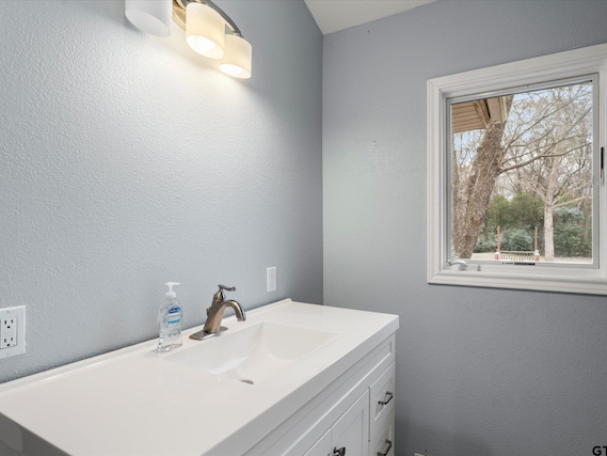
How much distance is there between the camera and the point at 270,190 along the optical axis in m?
1.65

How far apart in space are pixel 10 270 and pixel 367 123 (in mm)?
1670

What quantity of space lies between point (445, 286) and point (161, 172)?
1388mm

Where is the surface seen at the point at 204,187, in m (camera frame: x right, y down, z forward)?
(-0.37, -0.15, 1.32)

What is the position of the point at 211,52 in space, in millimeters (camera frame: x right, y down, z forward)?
(-321, -611, 1231)

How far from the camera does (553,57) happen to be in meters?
1.52

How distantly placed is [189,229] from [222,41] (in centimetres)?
66

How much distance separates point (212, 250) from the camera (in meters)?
1.36

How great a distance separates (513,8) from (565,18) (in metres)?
0.22

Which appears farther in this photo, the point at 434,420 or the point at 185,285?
the point at 434,420

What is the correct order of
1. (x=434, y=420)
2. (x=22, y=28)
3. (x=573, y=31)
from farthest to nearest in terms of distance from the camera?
1. (x=434, y=420)
2. (x=573, y=31)
3. (x=22, y=28)

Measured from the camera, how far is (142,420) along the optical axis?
0.66m

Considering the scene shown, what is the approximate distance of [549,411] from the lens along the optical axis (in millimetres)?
1536

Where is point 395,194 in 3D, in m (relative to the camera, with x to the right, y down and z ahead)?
(0.48, -0.18, 1.86)

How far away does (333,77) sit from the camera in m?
2.06

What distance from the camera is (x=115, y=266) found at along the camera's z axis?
1.03 meters

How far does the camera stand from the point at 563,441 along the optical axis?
4.95ft

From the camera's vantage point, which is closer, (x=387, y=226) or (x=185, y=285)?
(x=185, y=285)

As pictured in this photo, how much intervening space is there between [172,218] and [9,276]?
47 cm

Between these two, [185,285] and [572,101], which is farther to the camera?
[572,101]

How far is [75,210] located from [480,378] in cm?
179

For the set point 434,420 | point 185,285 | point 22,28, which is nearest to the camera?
point 22,28

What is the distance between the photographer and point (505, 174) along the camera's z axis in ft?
5.66
